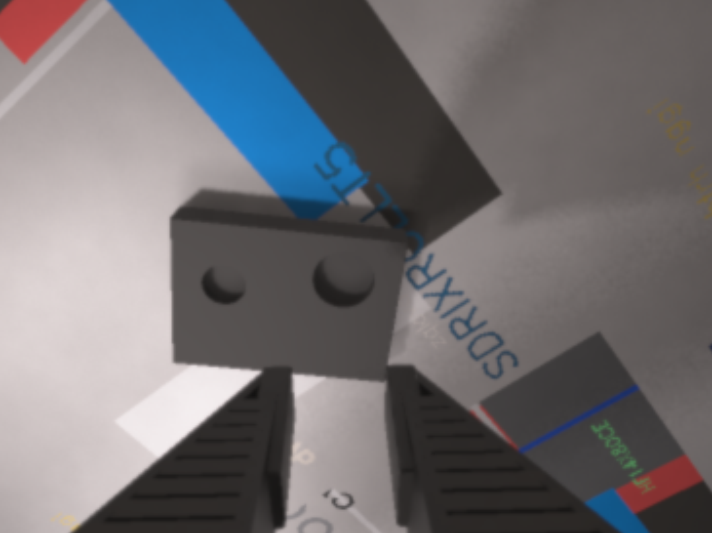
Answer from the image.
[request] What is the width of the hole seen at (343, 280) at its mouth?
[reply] Roughly 0.8 inches
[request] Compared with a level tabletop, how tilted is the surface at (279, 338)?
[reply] Roughly 0 degrees
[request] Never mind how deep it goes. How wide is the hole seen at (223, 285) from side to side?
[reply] Roughly 0.6 inches
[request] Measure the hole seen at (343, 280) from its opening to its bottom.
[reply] Roughly 0.2 inches
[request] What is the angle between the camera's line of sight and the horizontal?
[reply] Roughly 64 degrees
